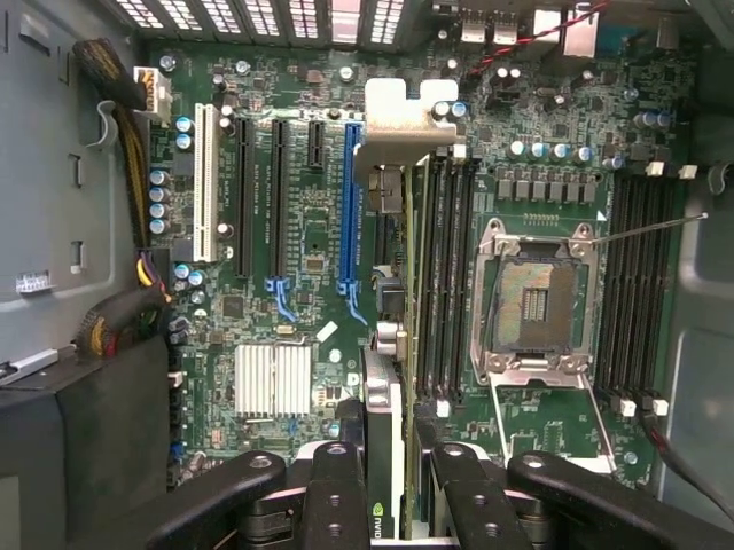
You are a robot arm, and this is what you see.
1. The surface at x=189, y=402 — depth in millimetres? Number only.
272
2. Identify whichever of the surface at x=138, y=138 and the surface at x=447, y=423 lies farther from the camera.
surface at x=447, y=423
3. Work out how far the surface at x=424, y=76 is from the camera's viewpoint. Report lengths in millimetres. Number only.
262
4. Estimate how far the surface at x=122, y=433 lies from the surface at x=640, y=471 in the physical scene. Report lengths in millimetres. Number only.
312
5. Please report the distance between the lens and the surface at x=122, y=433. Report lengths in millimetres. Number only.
196
